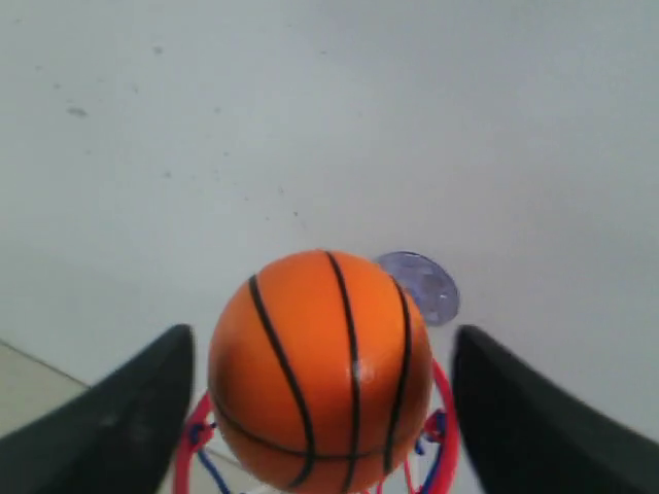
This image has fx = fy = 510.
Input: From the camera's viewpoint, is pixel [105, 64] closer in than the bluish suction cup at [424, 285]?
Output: no
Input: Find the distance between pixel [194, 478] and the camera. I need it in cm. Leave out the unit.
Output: 45.8
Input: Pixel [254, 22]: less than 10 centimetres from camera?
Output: no
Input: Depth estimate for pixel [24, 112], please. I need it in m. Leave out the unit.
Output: 0.335
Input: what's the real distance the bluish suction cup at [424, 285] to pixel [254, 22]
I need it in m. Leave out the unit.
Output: 0.128
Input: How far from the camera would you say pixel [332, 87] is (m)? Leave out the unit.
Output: 0.196
